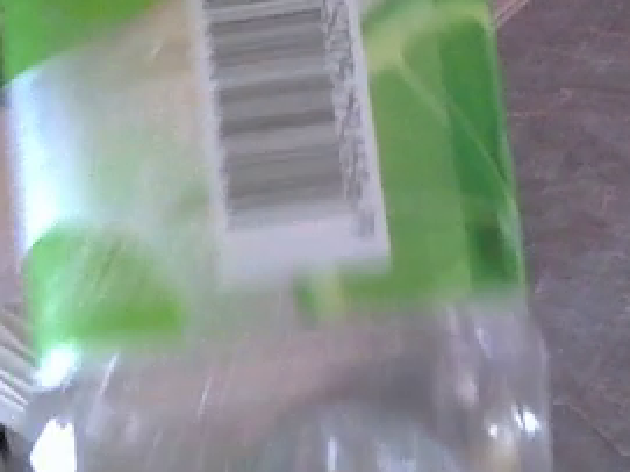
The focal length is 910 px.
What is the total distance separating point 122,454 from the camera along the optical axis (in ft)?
0.321

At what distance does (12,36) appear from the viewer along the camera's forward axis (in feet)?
0.340

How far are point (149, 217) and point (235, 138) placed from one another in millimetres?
12

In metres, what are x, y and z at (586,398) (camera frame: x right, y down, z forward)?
(0.140, 0.084, 0.456)

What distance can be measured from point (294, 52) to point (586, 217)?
477 millimetres

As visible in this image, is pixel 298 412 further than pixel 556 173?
No

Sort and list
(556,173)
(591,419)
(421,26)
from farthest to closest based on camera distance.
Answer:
1. (556,173)
2. (591,419)
3. (421,26)

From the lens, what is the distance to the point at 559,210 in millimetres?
557

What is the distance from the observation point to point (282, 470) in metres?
0.096

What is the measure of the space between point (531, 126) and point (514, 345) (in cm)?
55.4

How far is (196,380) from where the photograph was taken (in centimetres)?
9.6

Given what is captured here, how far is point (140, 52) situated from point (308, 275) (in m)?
0.029

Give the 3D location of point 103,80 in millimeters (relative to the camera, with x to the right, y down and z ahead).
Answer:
(-21, -16, 98)

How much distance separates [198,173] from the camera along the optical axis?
9.5 centimetres

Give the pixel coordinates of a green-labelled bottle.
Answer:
(275, 196)

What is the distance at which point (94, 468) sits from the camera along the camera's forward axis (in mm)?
98

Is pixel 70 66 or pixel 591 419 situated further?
pixel 591 419

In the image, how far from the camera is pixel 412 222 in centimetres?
9.2
